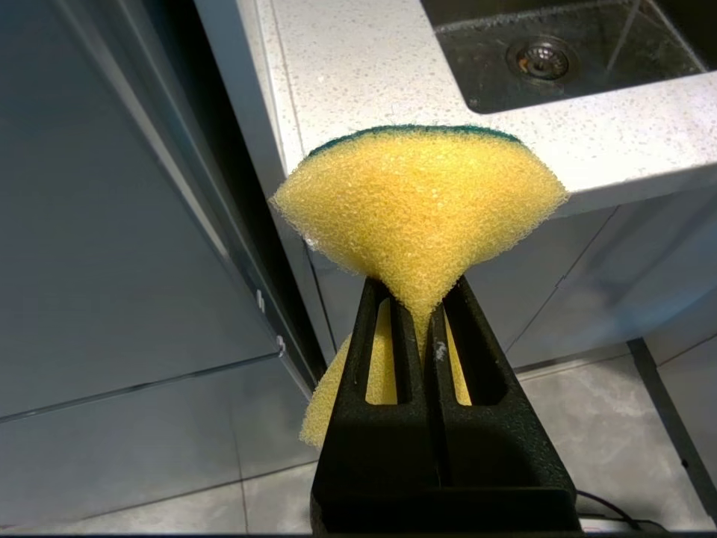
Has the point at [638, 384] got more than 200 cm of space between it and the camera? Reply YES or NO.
NO
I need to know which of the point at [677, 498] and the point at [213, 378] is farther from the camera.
point at [677, 498]
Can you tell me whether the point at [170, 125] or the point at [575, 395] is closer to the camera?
point at [170, 125]
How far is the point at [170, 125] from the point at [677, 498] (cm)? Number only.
126.4
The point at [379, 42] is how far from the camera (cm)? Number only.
44.9
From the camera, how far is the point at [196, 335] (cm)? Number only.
32.7
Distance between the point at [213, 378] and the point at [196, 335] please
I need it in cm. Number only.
10.1
